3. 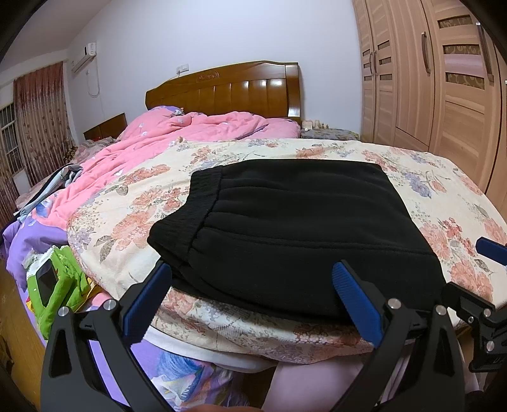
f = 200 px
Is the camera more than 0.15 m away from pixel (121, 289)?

yes

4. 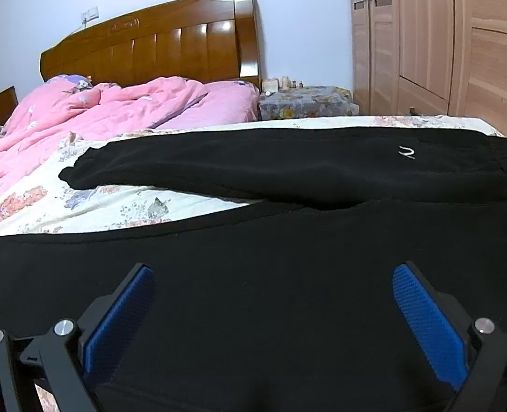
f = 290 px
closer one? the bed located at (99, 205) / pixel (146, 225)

pixel (146, 225)

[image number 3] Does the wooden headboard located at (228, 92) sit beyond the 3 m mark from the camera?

no

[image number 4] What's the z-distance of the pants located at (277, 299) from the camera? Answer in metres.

around 0.231 m

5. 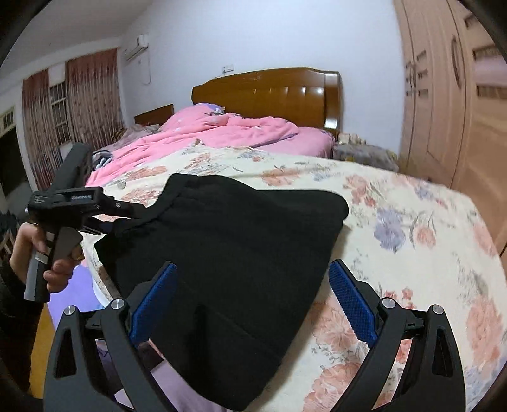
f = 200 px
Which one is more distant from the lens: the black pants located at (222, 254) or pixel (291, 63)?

pixel (291, 63)

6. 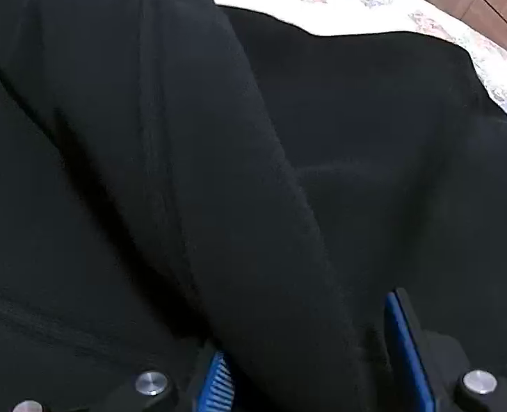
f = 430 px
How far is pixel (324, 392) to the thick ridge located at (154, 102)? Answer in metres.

around 0.095 m

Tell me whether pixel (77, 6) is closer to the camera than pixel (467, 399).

no

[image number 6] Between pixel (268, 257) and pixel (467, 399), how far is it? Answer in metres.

around 0.059 m

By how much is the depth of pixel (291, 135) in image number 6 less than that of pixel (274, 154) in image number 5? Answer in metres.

0.431 m

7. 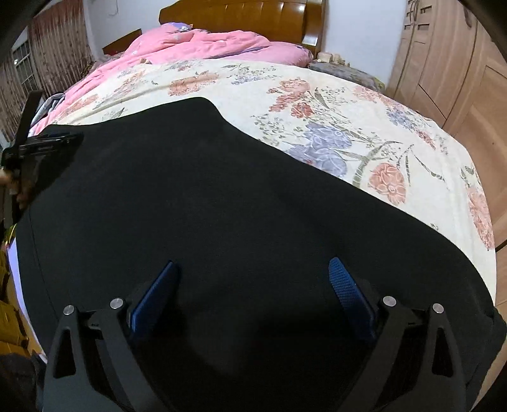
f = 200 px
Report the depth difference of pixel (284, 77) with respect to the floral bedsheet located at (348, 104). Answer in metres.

around 0.053 m

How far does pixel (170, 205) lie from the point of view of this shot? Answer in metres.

around 0.129 m

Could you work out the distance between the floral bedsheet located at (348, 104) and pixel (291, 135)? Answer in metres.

around 0.137 m

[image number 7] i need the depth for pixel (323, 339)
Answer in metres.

around 0.084 m

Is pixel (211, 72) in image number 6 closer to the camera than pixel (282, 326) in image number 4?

yes

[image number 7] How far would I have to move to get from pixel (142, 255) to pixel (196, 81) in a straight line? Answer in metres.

around 0.326 m

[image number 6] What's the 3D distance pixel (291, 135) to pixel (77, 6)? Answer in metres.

around 0.107 m

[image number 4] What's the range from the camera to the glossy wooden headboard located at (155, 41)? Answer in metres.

around 1.554 m

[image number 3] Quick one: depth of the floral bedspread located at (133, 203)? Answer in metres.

around 0.358 m

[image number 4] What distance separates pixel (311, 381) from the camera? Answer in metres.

around 0.168 m

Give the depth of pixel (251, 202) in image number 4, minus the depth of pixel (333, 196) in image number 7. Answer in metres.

0.235 m

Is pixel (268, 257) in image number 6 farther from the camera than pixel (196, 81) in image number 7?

no

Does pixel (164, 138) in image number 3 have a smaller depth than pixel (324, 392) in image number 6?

no

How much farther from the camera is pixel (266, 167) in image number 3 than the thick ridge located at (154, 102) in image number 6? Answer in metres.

0.151 m

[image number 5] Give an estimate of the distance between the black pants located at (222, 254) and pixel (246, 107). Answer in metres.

around 1.933 m

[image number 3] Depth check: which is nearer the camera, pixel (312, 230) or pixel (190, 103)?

pixel (312, 230)

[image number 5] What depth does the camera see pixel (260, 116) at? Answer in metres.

around 1.747 m

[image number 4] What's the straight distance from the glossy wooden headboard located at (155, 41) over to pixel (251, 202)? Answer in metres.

around 1.700 m

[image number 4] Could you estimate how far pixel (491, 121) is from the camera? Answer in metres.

around 0.465 m

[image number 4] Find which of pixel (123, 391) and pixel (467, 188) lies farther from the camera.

pixel (467, 188)

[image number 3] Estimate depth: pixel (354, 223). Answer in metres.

around 0.172 m

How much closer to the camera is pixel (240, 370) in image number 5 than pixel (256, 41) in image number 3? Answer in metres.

1.270 m

